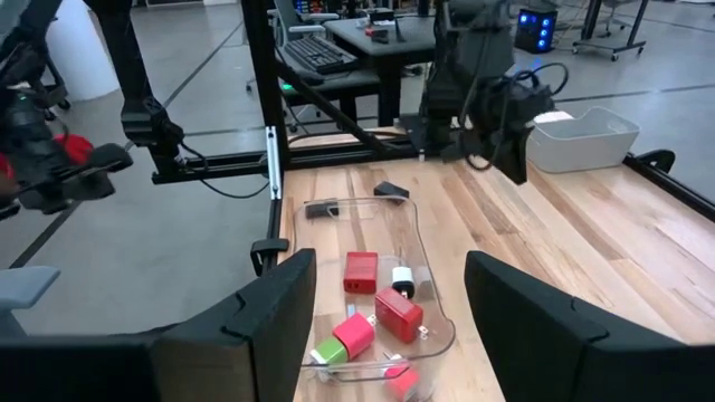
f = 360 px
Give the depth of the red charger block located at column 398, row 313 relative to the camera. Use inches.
Its depth is about 17.0 in.
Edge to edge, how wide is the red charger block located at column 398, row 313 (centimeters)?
That'd be about 6.1 cm.
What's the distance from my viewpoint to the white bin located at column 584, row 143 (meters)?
Somewhere near 0.713 m.
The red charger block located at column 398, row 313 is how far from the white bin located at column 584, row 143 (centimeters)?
Close to 55.1 cm.
